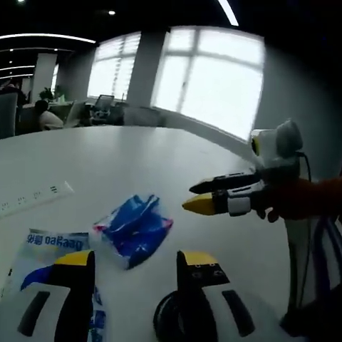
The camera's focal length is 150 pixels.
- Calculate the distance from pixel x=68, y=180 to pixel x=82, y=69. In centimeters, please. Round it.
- I'd say 506 cm.
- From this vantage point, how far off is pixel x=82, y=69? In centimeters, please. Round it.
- Its depth is about 334 cm.
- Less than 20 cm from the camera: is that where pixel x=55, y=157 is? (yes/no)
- no
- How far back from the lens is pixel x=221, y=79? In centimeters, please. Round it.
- It's about 191 cm away.
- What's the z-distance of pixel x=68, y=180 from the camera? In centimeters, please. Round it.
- Maybe 31 cm.
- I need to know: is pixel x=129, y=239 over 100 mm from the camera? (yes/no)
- yes
